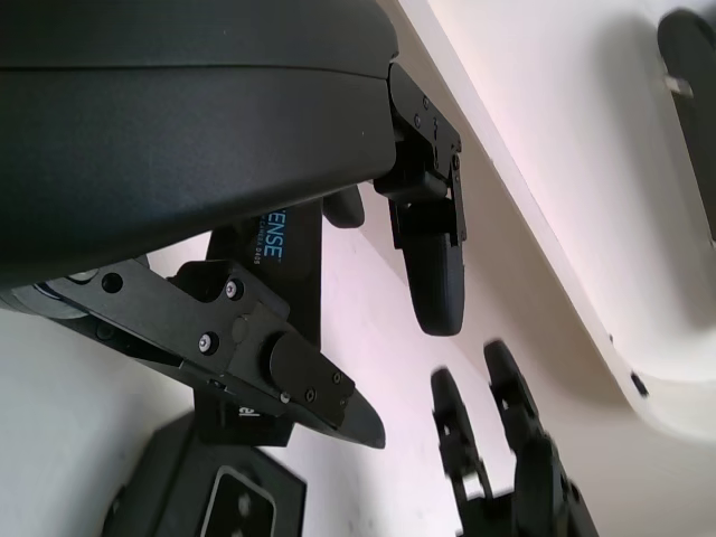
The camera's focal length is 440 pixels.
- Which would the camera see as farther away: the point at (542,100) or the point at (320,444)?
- the point at (542,100)
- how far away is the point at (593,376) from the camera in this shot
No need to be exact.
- 741 mm
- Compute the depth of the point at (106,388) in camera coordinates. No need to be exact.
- 205 mm
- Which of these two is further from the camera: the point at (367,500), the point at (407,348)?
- the point at (407,348)
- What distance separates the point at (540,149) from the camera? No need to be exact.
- 544 mm
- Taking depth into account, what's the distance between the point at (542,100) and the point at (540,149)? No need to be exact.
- 60 mm
